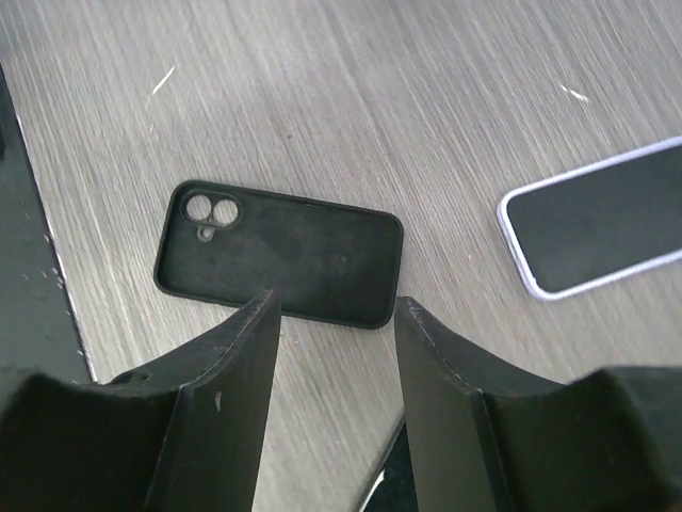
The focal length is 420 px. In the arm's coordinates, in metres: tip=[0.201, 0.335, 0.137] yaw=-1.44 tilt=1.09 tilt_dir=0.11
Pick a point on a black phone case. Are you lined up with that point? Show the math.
Black phone case: pixel (327, 256)
Spot straight below the gripper: (332, 322)
Offset right in the picture ~ -0.004 m
Offset up in the picture ~ 0.042 m
Picture right, in the arm's axes = (cos(yaw), sin(yaw)) = (cos(-1.44), sin(-1.44)) = (0.130, -0.991)
Picture up, in the arm's axes = (-sin(yaw), cos(yaw)) = (0.991, 0.130)
Move = offset right * picture right + offset up * picture up = -0.004 * (0.130, -0.991) + 0.042 * (0.991, 0.130) = (0.041, 0.009) m
Target = tip + move = (0.201, 0.335) + (0.041, 0.009) = (0.242, 0.344) m
Length of the move = sqrt(0.041**2 + 0.009**2) = 0.042 m
Lined up (within 0.02 m)? 0.042 >= 0.02, so no
